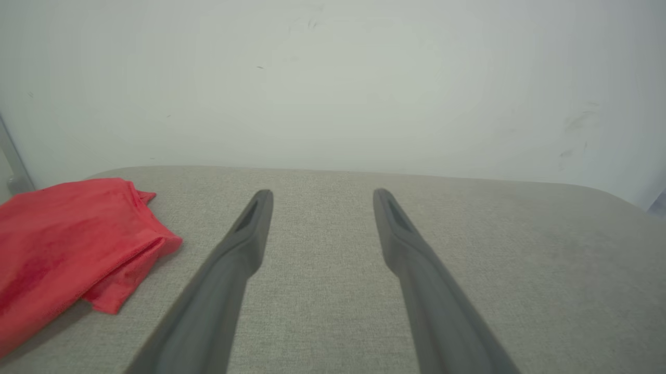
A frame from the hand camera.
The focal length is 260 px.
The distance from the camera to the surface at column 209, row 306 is 60 mm.
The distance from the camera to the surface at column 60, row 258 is 205 mm.
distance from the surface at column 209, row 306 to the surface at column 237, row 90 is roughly 570 mm
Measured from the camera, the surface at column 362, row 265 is 271 mm away.
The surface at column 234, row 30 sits 501 mm from the camera.
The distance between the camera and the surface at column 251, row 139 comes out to 609 mm.
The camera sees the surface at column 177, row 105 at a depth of 559 mm.
